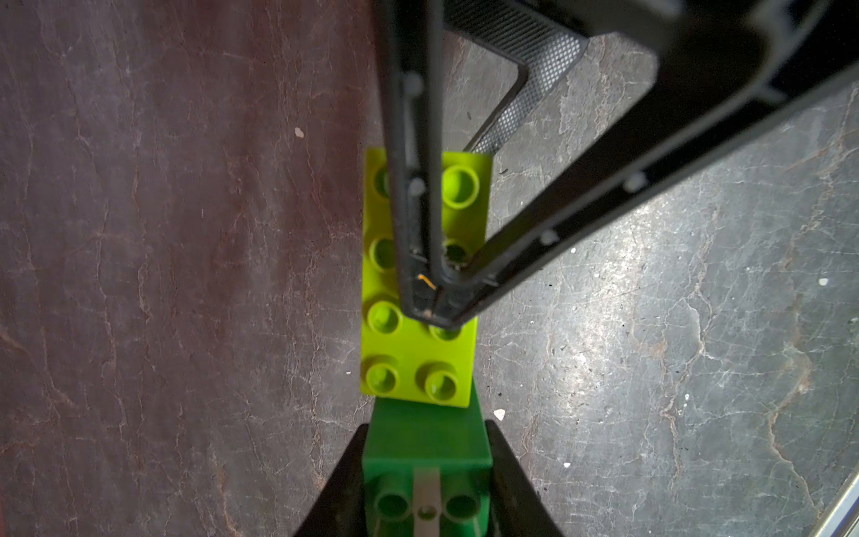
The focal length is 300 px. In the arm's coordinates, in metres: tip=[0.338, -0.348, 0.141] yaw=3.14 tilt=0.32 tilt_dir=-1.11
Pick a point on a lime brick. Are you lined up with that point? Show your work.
Lime brick: pixel (418, 344)
Going straight down, the gripper lands at: (426, 437)
Error right in the picture ≈ 0.000 m
Error up in the picture ≈ 0.033 m
Picture right, in the arm's axes = (cos(yaw), sin(yaw)) = (cos(3.14), sin(3.14)) = (-1.000, 0.002)
Picture up, in the arm's axes = (-sin(yaw), cos(yaw)) = (-0.002, -1.000)
Move = error right * picture right + error up * picture up = 0.000 * (-1.000, 0.002) + 0.033 * (-0.002, -1.000) = (0.000, -0.033) m
New position = tip + move = (0.338, -0.348) + (0.000, -0.033) = (0.338, -0.381) m
Distance to move = sqrt(0.000^2 + (-0.033)^2) = 0.033 m
Lined up (within 0.02 m)? 0.033 >= 0.02, so no
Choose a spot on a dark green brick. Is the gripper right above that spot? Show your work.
Dark green brick: pixel (428, 437)
Going straight down, the gripper lands at: (426, 437)
Error right in the picture ≈ 0.003 m
Error up in the picture ≈ 0.013 m
Picture right, in the arm's axes = (cos(yaw), sin(yaw)) = (cos(3.14), sin(3.14)) = (-1.000, 0.002)
Picture up, in the arm's axes = (-sin(yaw), cos(yaw)) = (-0.002, -1.000)
Move = error right * picture right + error up * picture up = 0.003 * (-1.000, 0.002) + 0.013 * (-0.002, -1.000) = (-0.003, -0.013) m
New position = tip + move = (0.338, -0.348) + (-0.003, -0.013) = (0.335, -0.361) m
Distance to move = sqrt((-0.003)^2 + (-0.013)^2) = 0.013 m
Lined up (within 0.02 m)? 0.013 < 0.02, so yes
